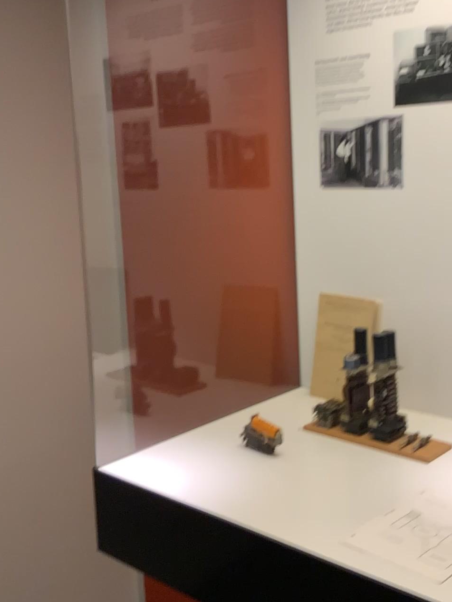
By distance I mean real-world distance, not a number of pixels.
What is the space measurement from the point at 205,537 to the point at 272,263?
792mm

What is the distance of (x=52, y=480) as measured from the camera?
7.03ft

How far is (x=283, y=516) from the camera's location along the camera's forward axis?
3.80ft

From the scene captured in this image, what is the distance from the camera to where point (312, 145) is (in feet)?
5.29

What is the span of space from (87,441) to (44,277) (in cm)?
50

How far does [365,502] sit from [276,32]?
1045 mm

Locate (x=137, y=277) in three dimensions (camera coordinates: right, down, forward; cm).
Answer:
(-25, -7, 216)

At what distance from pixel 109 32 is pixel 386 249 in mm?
1043

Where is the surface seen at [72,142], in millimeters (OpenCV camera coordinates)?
(-417, -433, 2080)

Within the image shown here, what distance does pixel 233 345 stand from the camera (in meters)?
1.95

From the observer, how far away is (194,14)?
1847mm

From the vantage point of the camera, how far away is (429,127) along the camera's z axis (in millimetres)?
1429

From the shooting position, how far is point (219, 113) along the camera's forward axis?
1.84 m

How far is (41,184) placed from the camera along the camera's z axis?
2.02 meters

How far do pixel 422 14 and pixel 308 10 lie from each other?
289 mm

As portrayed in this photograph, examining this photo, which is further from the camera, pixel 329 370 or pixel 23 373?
pixel 23 373

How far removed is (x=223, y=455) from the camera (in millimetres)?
1399

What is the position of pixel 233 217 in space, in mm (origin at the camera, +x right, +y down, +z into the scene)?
(19, -207, 1877)

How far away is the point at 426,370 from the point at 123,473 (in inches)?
24.4
